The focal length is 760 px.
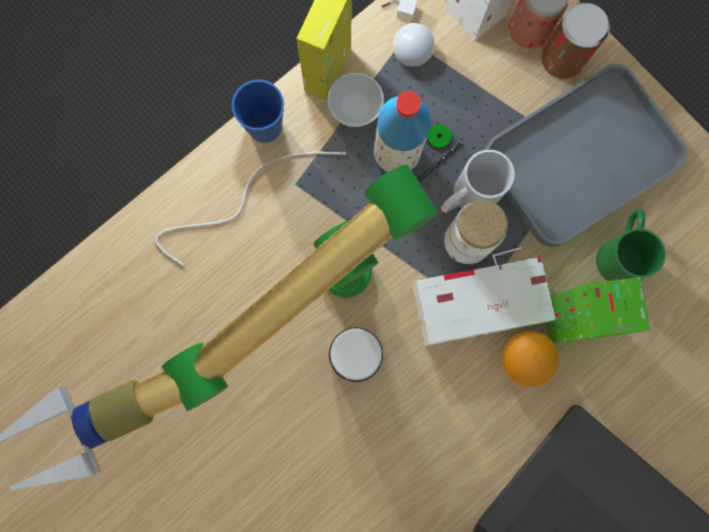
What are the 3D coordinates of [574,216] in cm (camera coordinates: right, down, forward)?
(32.6, -7.3, 114.1)

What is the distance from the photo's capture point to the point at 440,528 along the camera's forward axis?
3.540 ft

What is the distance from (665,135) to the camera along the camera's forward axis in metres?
1.160

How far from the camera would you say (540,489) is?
1.076 metres

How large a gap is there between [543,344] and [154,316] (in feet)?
1.832

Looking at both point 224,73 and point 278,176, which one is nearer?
point 278,176

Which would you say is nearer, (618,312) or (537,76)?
(618,312)

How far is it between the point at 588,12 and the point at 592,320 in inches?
17.30

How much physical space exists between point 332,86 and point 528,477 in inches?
24.88

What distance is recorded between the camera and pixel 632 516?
3.521 feet

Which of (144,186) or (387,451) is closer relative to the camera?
(387,451)

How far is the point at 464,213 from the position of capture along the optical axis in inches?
39.58

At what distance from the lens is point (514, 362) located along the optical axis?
1053mm

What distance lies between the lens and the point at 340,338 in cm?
101.5

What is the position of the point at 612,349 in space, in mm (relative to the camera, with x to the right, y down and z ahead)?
(374, 122, 1118)

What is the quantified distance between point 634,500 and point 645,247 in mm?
357

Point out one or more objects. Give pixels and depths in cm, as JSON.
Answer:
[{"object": "cup", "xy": [260, 110], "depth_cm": 115.4}, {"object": "box", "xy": [598, 311], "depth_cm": 92.7}, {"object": "mug", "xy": [631, 252], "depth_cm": 113.5}, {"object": "tray", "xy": [588, 154], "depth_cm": 115.6}]

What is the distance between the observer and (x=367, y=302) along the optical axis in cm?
112.4
